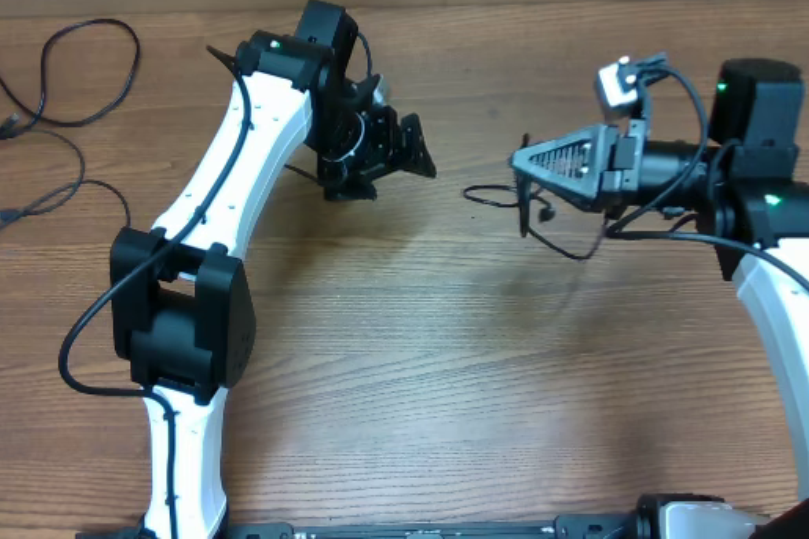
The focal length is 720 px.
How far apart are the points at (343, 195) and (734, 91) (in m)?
0.413
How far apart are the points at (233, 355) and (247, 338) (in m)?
0.029
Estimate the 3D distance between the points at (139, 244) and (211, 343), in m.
0.087
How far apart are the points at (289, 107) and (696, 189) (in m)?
0.343
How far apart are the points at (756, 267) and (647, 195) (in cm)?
12.2
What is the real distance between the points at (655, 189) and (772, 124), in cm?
9.8
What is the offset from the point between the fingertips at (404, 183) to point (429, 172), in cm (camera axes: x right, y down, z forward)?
2.7, -0.7, -4.8
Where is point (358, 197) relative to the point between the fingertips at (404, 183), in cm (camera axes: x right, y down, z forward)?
-5.3, 1.8, -1.1
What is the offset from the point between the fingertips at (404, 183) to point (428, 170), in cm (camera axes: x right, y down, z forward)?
2.5, -0.9, -5.2
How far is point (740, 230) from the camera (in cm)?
51.7
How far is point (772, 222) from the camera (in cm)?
51.0
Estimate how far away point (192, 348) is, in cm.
53.5
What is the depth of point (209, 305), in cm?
50.4
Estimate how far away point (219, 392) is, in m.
0.582
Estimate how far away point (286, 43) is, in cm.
62.0
